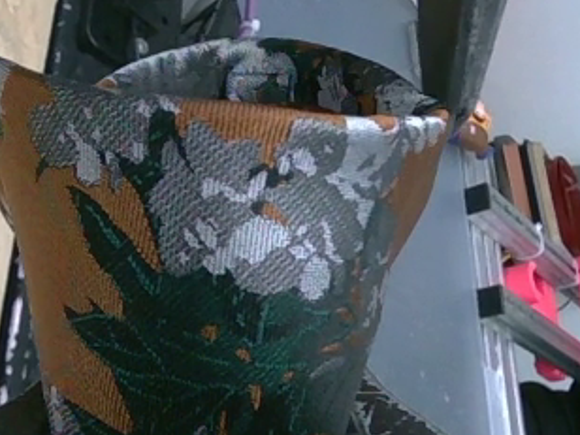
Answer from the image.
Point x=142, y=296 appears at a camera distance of 80 mm.
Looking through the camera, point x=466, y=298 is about 776 mm away.
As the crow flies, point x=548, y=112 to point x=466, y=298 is 2227 mm.
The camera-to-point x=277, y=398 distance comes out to 86 mm.
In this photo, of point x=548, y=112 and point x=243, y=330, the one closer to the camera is point x=243, y=330.
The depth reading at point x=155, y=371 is 82 mm.
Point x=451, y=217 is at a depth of 805 mm.
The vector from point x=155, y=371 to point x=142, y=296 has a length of 8 mm.
